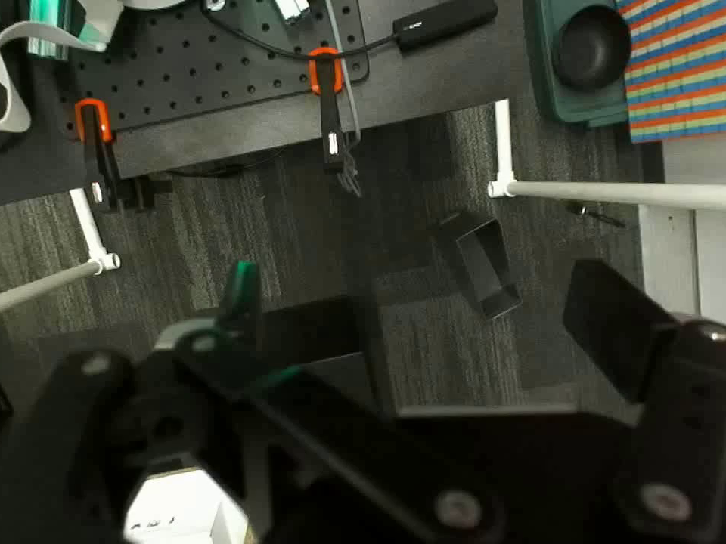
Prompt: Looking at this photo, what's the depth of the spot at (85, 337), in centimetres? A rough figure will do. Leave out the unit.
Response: 135

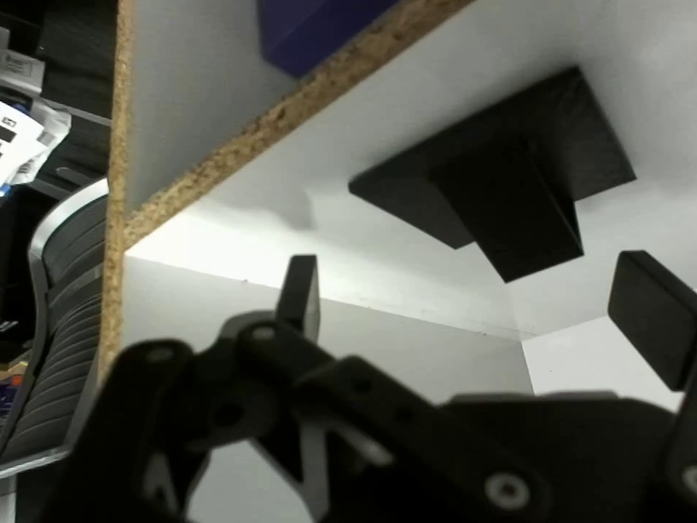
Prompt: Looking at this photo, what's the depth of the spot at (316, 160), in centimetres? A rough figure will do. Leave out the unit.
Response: 15

